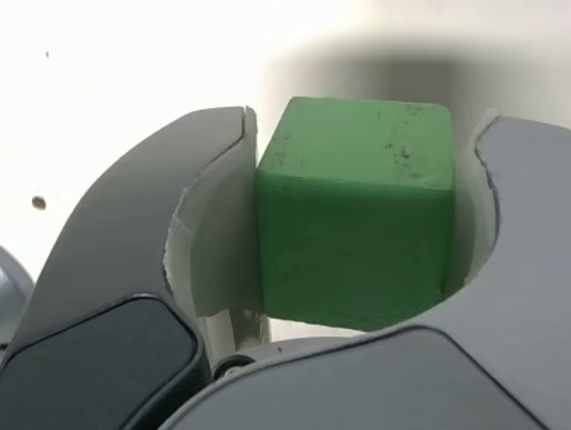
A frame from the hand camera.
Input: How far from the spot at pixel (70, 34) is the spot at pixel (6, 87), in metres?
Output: They're about 0.048 metres apart.
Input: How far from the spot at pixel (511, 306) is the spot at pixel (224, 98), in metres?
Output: They're about 0.203 metres apart.
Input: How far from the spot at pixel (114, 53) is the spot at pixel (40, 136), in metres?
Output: They're about 0.065 metres apart.
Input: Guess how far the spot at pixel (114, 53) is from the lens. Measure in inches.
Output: Its depth is about 9.7 inches.
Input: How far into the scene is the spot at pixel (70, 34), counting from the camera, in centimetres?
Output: It's 24.4 centimetres away.
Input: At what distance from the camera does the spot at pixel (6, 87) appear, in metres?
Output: It's about 0.264 metres away.
